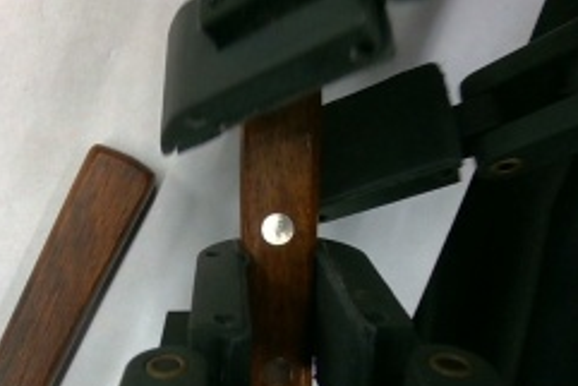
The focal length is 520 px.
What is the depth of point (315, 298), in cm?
8.8
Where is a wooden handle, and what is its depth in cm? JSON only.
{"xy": [113, 188], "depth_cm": 11.8}
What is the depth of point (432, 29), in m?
0.141
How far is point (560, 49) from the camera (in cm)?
9.2
